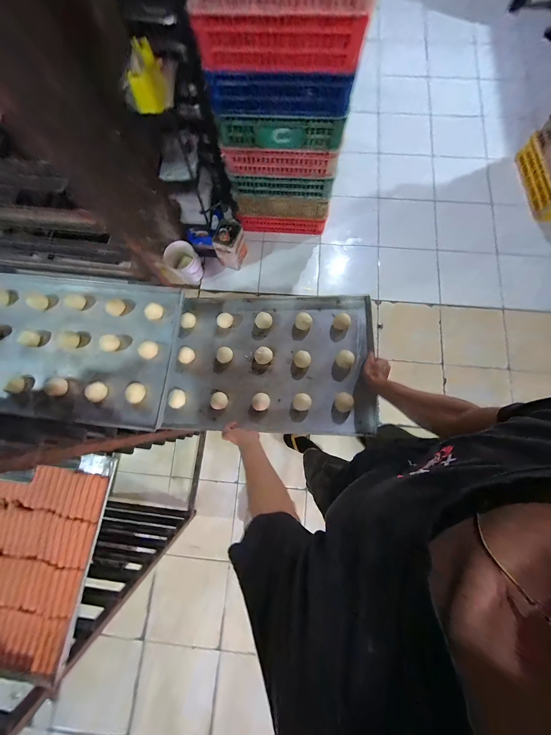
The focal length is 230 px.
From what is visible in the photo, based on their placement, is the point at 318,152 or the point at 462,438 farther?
the point at 318,152

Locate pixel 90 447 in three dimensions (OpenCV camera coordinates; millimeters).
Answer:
(-413, 178, 520)

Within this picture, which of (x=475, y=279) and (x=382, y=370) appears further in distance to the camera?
(x=475, y=279)

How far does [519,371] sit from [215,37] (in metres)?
2.28

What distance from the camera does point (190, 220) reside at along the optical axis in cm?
145.5

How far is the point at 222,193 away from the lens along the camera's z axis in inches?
61.13

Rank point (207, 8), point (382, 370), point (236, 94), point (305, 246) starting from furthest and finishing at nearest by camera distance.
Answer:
point (305, 246) > point (236, 94) > point (207, 8) > point (382, 370)

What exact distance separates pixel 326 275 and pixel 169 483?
1.69 metres

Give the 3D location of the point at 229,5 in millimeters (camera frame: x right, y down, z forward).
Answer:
(-150, -1178, 758)

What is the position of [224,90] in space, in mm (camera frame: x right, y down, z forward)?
(-213, -1160, 976)

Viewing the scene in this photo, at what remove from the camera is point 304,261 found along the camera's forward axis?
155.1 cm

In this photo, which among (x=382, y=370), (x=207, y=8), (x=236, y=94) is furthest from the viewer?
(x=236, y=94)

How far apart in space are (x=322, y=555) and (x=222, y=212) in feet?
6.39

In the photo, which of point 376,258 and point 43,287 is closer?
point 43,287

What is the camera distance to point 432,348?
4.981 ft

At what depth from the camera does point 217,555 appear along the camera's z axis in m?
1.31

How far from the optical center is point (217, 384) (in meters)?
0.77

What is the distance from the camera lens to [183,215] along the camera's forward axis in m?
1.45

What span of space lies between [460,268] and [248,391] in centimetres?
195.5

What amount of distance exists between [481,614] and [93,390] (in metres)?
0.87

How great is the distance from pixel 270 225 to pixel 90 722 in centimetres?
294.4

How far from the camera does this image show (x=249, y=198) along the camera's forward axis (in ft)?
4.71

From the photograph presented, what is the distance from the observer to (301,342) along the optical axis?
0.78 meters
